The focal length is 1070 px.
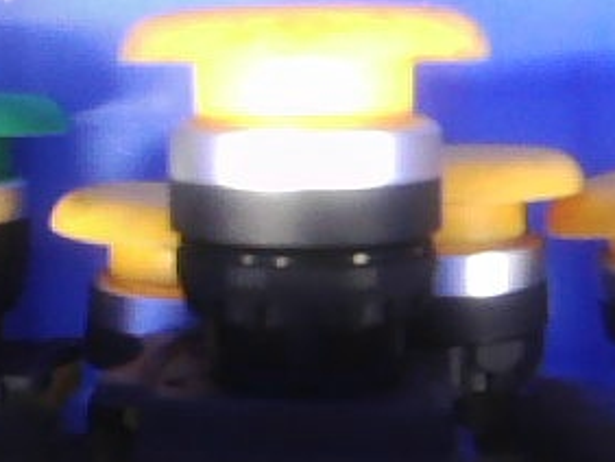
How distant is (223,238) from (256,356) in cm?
1.3

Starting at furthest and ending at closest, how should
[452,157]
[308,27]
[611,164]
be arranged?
[611,164] → [452,157] → [308,27]

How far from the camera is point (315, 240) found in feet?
0.35

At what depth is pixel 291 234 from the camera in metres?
0.10

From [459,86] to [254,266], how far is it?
0.07m

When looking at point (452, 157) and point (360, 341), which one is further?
point (452, 157)

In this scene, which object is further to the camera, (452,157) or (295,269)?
(452,157)

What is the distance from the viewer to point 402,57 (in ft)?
0.34

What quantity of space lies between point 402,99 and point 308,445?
3.6 cm

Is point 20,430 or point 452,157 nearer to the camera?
point 20,430

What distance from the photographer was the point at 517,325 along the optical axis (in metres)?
0.14

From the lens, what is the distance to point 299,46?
3.97 inches

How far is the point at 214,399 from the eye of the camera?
0.356 ft

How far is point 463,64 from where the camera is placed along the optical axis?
165 mm

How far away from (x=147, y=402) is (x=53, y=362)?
0.04 meters

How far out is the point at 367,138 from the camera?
0.10 metres

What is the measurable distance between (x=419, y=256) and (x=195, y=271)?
0.077 feet

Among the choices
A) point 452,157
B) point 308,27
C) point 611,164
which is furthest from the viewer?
point 611,164

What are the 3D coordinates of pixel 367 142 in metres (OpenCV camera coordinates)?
(0.006, -0.009, 0.105)

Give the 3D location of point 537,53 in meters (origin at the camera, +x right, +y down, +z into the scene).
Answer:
(0.035, -0.027, 0.164)

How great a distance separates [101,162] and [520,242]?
0.07 m

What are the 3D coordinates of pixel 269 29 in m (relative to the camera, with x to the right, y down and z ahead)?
(-0.004, -0.019, 0.100)

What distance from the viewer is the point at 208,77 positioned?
0.11m
